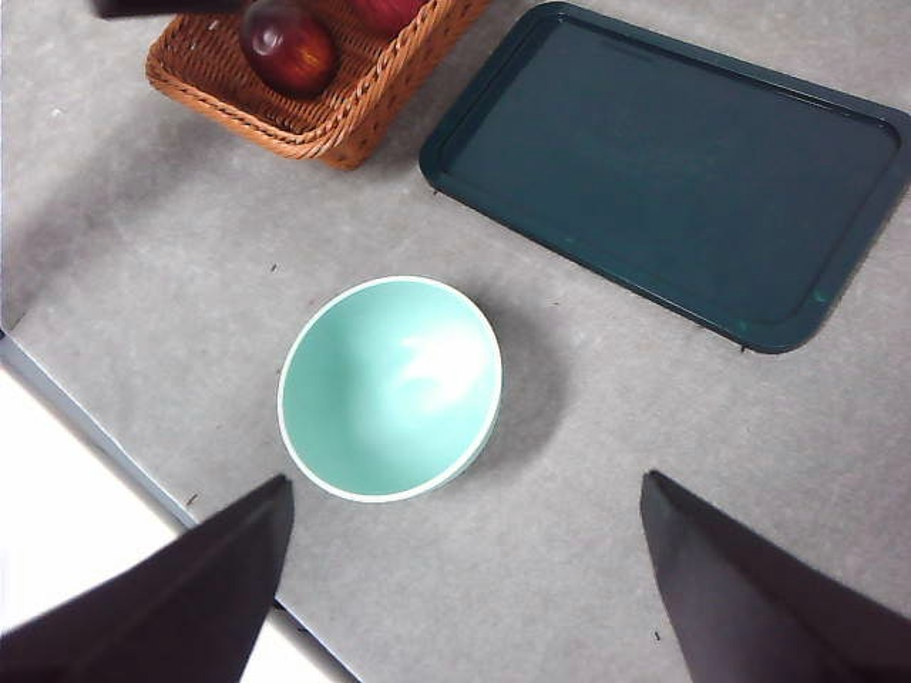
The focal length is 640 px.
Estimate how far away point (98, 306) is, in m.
0.47
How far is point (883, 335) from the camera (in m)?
0.33
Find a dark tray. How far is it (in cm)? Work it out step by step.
Position in the image: (669, 171)
Edge pixels: (487, 61), (867, 251)
Size in pixels = √((867 - 487)² + (251 - 61)²) = 425 px
Physical size ≈ 27.0 cm
Depth = focal length × physical size / size in pixels = 640 × 27.0 / 425 = 40.7 cm
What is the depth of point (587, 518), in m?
0.33
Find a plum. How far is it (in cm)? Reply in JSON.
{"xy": [288, 47], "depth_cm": 44.1}
